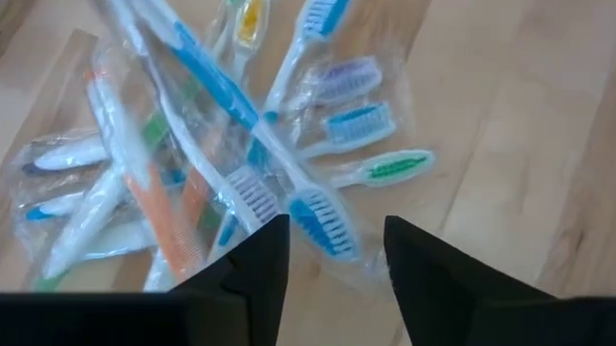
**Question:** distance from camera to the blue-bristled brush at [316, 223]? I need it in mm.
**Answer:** Approximately 134 mm.

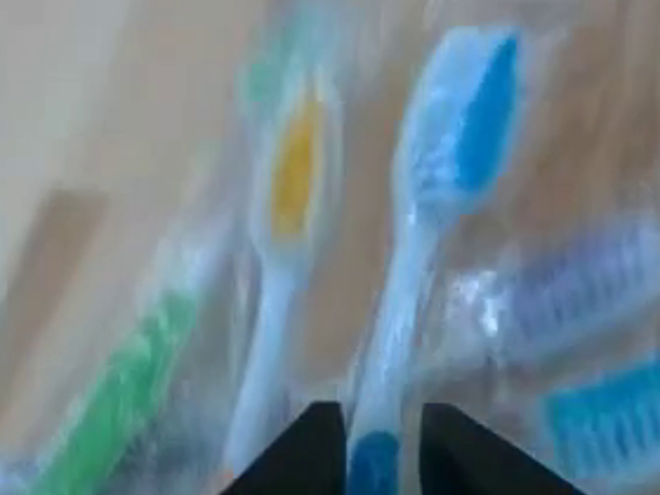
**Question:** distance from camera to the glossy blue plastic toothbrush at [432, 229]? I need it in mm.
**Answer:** Approximately 143 mm.

